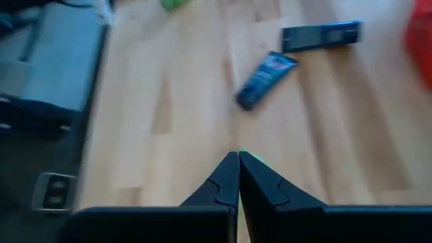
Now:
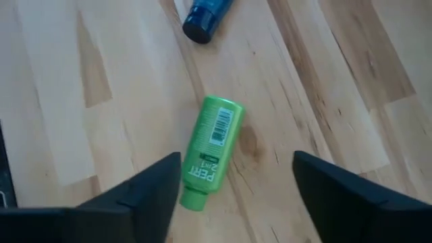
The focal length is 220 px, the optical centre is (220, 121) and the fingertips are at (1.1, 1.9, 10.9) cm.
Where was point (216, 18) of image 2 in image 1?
[261, 96]
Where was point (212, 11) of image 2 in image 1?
[259, 91]
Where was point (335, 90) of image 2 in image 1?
[342, 169]
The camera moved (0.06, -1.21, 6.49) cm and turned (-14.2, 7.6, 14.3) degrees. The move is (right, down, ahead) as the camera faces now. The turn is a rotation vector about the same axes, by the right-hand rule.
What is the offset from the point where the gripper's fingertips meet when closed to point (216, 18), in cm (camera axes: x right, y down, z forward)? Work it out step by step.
In image 1: (261, 96)
Lens distortion: small
With the camera's turn undone = (261, 96) rotated by (14.2, -7.6, -14.3) degrees = (218, 33)
Disparity in y = 33 - 18 = 15 px
Pixels from centre = 33 - 121 = -88 px
Depth = (focal length * move down - pixels from centre * move ahead) / disparity = (220 * (-1.21) - (-88) * 6.49) / 15 = (-266.2 - (-571.12)) / 15 = 304.92 / 15 = 20.3 cm
Right of the camera = (x - centre x) * depth / focal length = (216 - 220) * 20.3 / 220 = -0.4 cm
Down from the camera = (y - centre y) * depth / focal length = (18 - 121) * 20.3 / 220 = -9.5 cm
From the fingertips = (right, down, depth) - fingertips = (-0.4, -9.5, 20.3) - (1.1, 1.9, 10.9) = (-1.5, -11.4, 9.4) cm
Between the fingers? no
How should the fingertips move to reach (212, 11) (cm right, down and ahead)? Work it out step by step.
In image 1: (259, 91)
Lens distortion: small
With the camera's turn undone = (259, 91) rotated by (14.2, -7.6, -14.3) degrees = (215, 28)
Disparity in y = 28 - 11 = 17 px
Pixels from centre = 28 - 121 = -93 px
Depth = (focal length * move down - pixels from centre * move ahead) / disparity = (220 * (-1.21) - (-93) * 6.49) / 17 = (-266.2 - (-603.57)) / 17 = 337.37 / 17 = 19.8 cm
Right of the camera = (x - centre x) * depth / focal length = (212 - 220) * 19.8 / 220 = -0.7 cm
Down from the camera = (y - centre y) * depth / focal length = (11 - 121) * 19.8 / 220 = -9.9 cm
From the fingertips = (right, down, depth) - fingertips = (-0.7, -9.9, 19.8) - (1.1, 1.9, 10.9) = (-1.8, -11.8, 8.9) cm
Between the fingers? no
